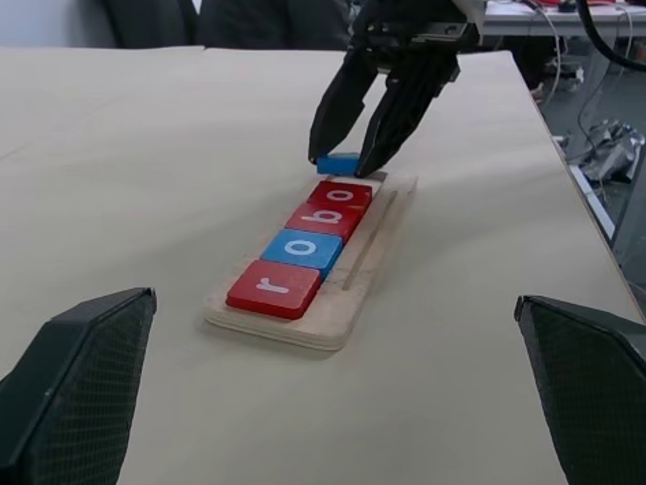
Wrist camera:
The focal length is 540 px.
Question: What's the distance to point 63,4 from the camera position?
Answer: 88.3 cm

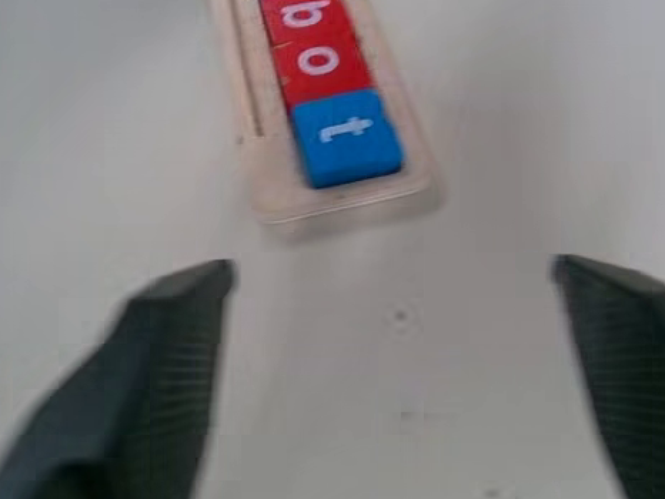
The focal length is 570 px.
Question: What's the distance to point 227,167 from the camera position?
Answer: 18.8 cm

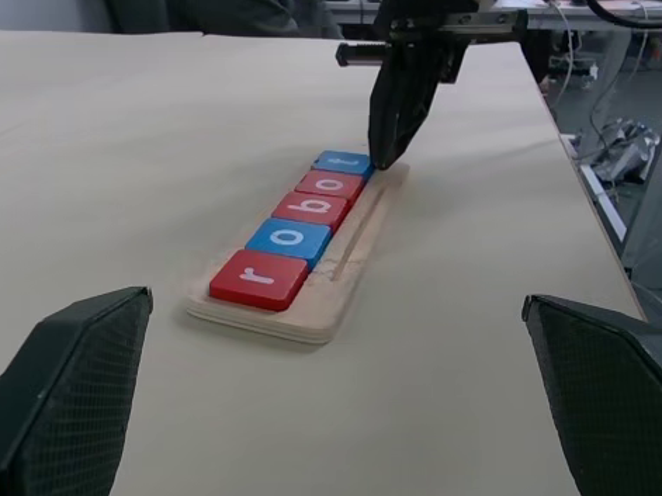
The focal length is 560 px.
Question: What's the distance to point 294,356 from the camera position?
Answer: 18.7 cm

